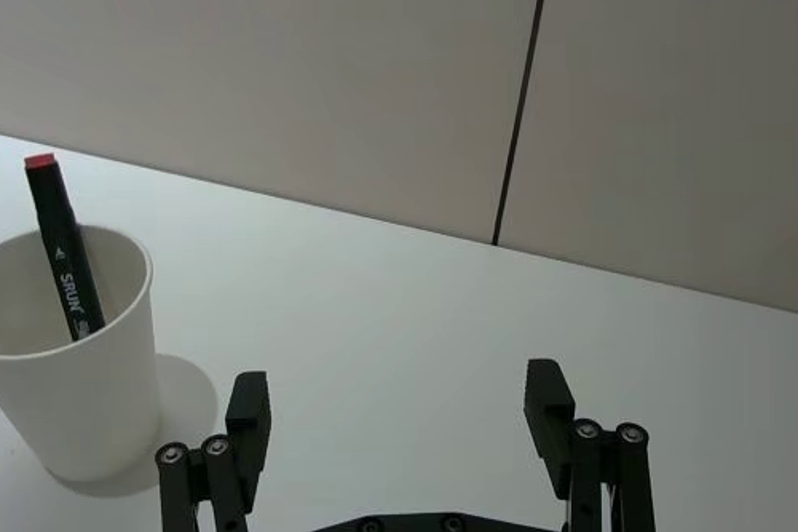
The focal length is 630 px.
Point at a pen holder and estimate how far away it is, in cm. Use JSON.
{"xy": [79, 400], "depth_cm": 27.6}
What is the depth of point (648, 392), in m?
0.399
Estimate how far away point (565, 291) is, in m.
0.468
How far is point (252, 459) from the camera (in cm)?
15.6
